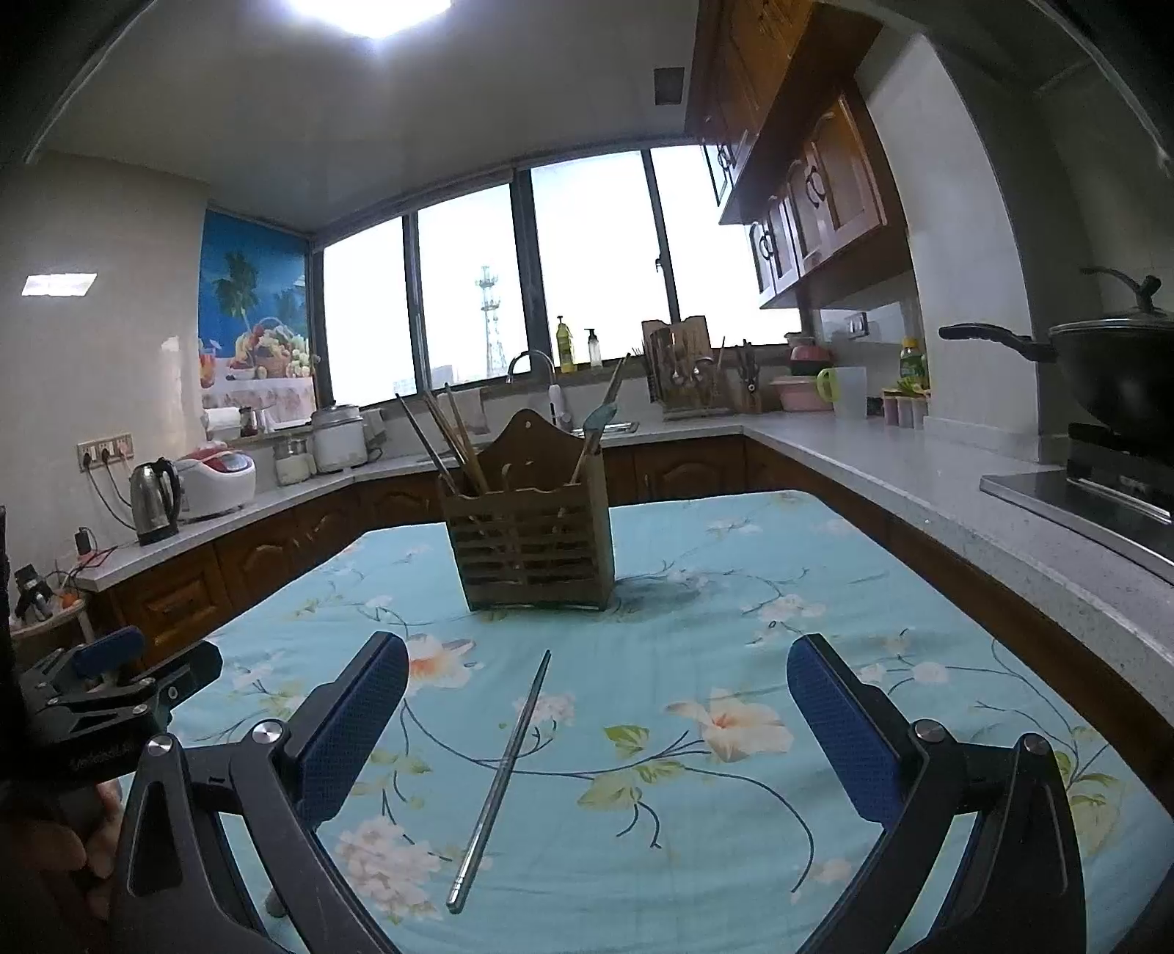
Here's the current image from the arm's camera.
1. Tell me the width of the wooden slatted utensil holder in the real world. Report lengths in centimeters.
15.4 cm
2. Calculate the distance from the blue floral cloth seen at column 674, row 813 to the wooden slatted utensil holder seen at column 532, row 541. Report lengths in centimeters.
26.9 cm
